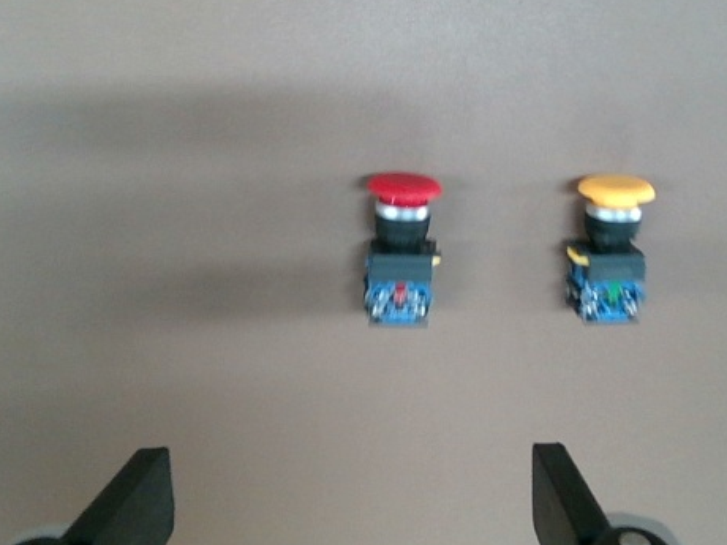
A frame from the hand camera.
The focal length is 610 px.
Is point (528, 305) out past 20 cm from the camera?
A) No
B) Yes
B

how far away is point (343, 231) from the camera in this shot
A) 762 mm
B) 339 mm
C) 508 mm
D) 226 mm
B

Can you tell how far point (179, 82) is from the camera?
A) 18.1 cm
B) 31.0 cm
B

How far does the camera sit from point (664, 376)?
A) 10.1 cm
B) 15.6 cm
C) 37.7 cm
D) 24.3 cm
C

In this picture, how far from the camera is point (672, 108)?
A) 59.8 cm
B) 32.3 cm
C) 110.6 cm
B

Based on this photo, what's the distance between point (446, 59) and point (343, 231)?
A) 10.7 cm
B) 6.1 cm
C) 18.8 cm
A

